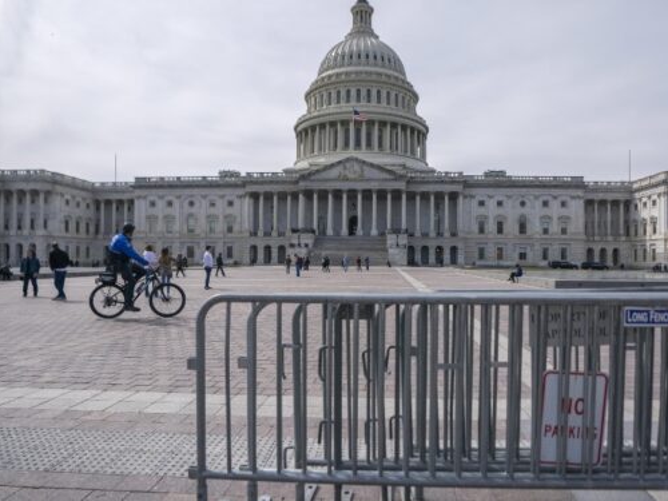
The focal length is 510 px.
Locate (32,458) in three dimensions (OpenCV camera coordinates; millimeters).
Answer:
(-2516, 1751, 4490)

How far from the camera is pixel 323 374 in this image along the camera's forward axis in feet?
12.1

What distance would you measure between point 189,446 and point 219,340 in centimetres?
521

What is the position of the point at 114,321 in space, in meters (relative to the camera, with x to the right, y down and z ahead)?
(-5.16, 1.68, 12.51)

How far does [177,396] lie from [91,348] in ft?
12.4

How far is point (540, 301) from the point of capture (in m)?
3.15

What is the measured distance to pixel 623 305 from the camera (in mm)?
3157

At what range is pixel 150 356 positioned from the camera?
8.51 metres

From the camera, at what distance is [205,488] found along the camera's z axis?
3439mm

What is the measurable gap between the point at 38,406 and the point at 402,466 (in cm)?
452

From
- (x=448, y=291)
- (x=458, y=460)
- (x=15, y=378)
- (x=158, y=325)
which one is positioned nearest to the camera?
(x=458, y=460)

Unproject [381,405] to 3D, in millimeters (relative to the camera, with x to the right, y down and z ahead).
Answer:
(312, 1003, 3301)

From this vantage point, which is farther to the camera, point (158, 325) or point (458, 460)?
point (158, 325)

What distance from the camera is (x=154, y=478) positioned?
405 centimetres

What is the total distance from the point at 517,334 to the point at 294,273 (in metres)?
41.6

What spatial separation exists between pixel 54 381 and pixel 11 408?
1117 millimetres

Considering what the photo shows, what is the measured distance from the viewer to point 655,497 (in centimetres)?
357

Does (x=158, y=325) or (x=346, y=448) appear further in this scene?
(x=158, y=325)

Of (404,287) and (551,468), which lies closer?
(551,468)

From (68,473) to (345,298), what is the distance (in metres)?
2.70

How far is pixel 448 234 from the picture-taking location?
78392 millimetres

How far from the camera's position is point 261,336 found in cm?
1041

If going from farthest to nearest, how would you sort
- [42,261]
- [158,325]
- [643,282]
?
[42,261] → [643,282] → [158,325]
